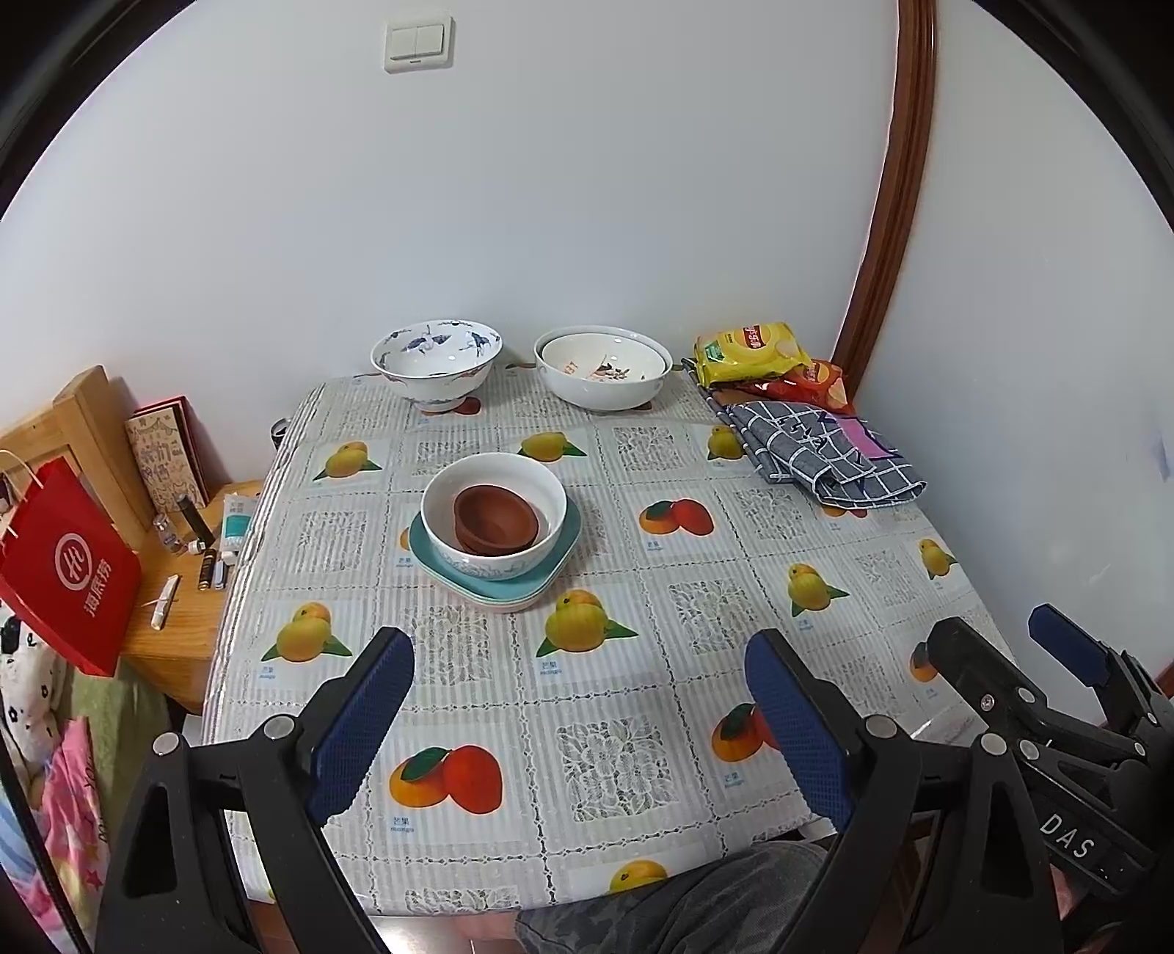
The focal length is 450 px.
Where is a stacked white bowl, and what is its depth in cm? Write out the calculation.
Location: (443, 511)
Opposite edges: (421, 509), (562, 522)
Size in pixels = √((562 - 421)² + (522 - 509)²) = 142 px
Real size ≈ 12.0 cm
Distance = focal length × real size / size in pixels = 450 × 12.0 / 142 = 38.0 cm
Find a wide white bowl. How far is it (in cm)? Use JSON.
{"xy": [602, 364], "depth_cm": 67.3}
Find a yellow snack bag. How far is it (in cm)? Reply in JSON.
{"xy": [751, 352], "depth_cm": 62.8}
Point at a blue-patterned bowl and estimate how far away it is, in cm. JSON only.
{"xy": [436, 360], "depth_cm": 61.9}
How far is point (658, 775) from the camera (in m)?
0.286
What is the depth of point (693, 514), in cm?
48.3
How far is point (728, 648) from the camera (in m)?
0.366
